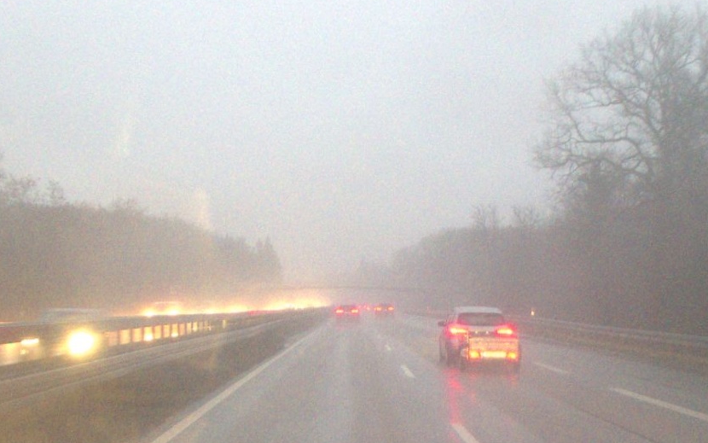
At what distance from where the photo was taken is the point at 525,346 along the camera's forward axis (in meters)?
31.7

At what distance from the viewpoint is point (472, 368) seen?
31.8 m

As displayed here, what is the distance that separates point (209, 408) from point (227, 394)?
3.63 meters

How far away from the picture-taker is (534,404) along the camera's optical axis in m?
31.6

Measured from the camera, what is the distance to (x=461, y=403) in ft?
104

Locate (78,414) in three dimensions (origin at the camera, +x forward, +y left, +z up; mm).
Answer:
(17136, 3439, -2290)

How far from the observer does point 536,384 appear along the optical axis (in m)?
31.5

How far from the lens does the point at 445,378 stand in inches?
1255

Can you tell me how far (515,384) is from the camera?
104ft

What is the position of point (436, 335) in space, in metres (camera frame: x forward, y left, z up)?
(31.85, -1.92, -2.51)

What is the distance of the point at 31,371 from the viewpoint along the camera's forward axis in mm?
16025

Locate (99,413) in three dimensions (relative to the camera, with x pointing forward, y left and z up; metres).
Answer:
(16.97, 3.15, -2.26)

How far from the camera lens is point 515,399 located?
31.6 meters
